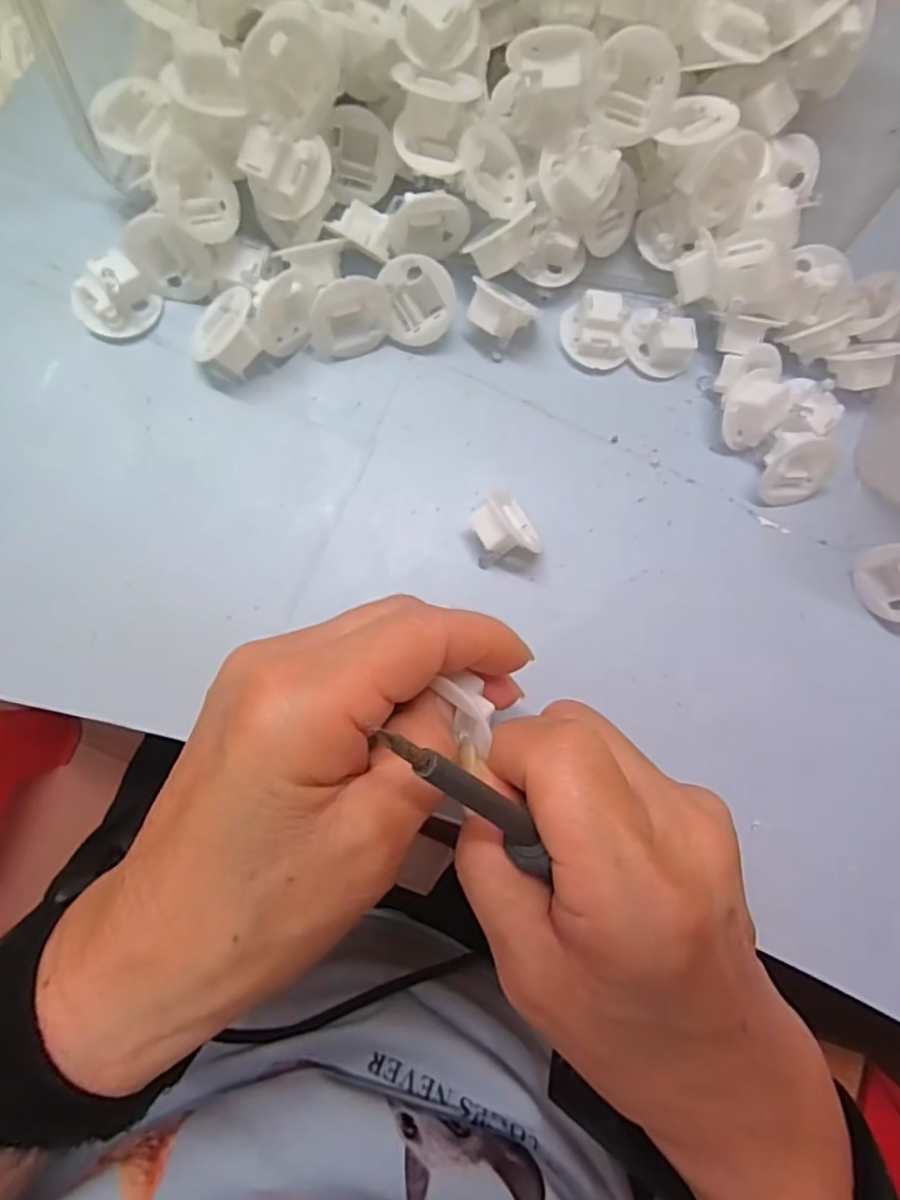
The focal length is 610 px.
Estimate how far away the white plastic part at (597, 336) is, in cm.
26.1
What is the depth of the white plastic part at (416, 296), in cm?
25.0
